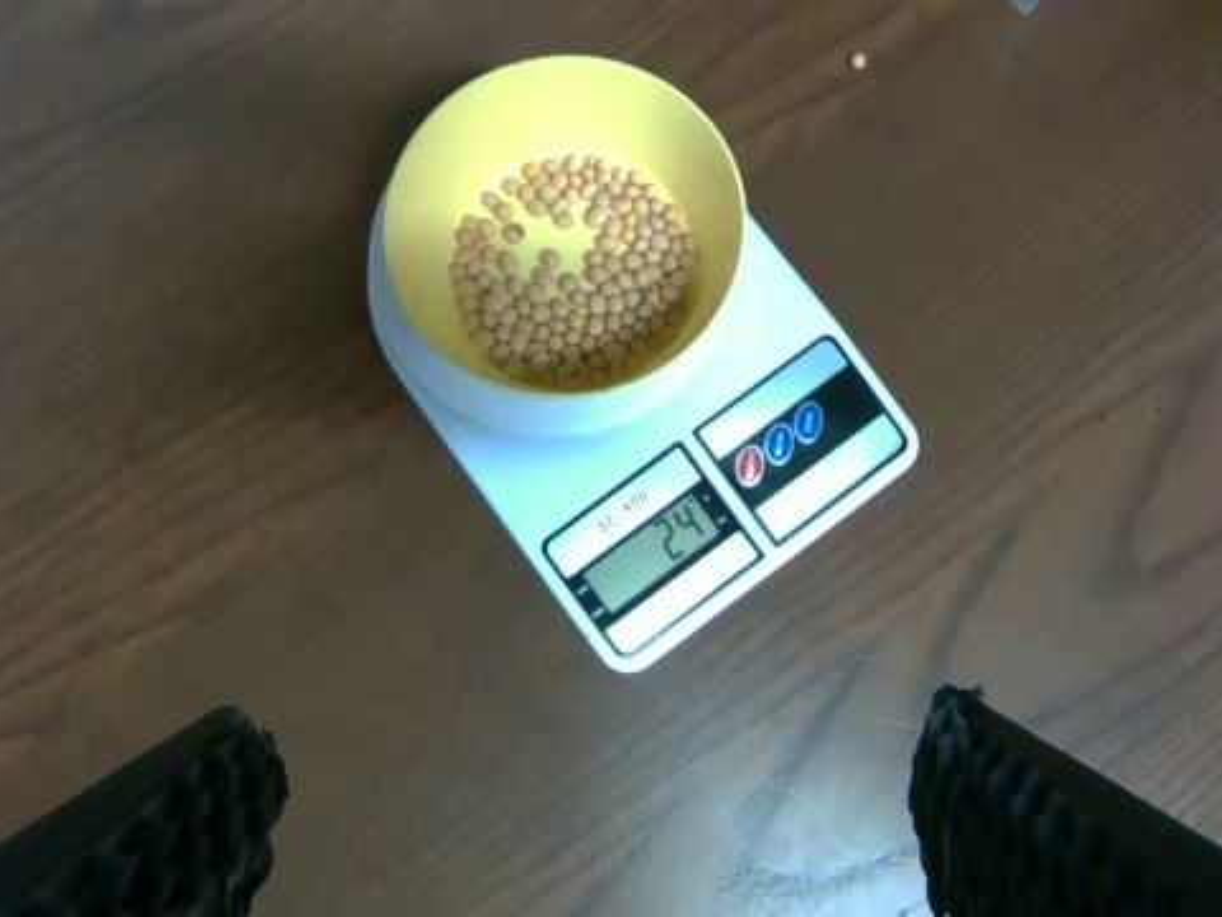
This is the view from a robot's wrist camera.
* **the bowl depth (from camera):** 29.5 cm
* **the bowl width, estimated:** 11.8 cm
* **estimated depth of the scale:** 31.7 cm
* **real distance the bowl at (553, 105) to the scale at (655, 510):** 15.2 cm
